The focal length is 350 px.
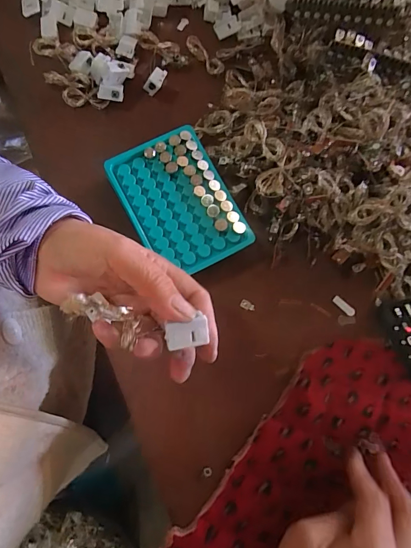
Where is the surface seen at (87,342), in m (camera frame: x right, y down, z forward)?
(-0.163, 0.087, 0.461)

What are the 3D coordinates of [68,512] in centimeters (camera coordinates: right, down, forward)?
(-31.6, 52.2, 79.2)

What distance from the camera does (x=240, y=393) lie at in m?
0.354

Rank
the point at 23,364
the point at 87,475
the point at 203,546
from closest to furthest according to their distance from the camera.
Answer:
the point at 23,364, the point at 203,546, the point at 87,475

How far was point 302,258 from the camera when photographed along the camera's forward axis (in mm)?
388

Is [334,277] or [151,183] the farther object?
[334,277]

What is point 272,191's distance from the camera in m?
0.347

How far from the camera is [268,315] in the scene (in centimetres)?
37.5

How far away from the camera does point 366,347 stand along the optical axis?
38.1 cm

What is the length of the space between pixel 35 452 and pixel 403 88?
1.568 ft

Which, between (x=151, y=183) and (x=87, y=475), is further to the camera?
(x=87, y=475)

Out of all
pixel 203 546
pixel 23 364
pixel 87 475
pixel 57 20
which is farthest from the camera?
pixel 87 475

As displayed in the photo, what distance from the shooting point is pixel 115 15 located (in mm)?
363

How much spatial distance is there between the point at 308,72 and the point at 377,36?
0.069 meters

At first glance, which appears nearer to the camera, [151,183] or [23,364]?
[23,364]

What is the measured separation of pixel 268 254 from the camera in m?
0.378

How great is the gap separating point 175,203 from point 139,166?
0.051 m

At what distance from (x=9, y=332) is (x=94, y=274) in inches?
5.05

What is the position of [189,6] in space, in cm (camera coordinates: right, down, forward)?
(-2.3, -32.1, 39.8)

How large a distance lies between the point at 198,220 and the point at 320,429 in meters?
0.218

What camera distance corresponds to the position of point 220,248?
13.23 inches

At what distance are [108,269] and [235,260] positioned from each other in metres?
0.168

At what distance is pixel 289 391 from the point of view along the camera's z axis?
362 millimetres
